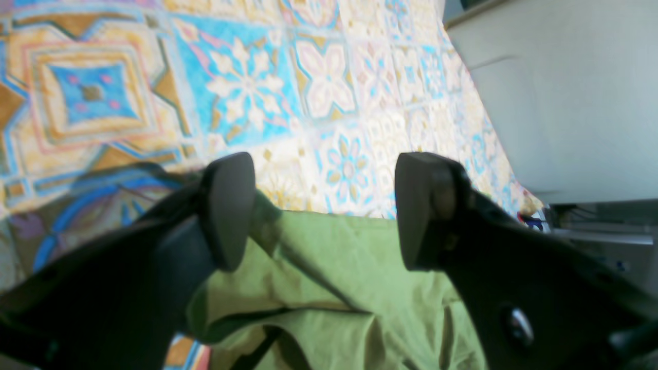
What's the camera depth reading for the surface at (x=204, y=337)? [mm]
146 millimetres

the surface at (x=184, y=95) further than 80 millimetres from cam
yep

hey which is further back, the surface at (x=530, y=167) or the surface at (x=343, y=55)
the surface at (x=530, y=167)

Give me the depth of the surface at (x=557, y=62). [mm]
504 millimetres

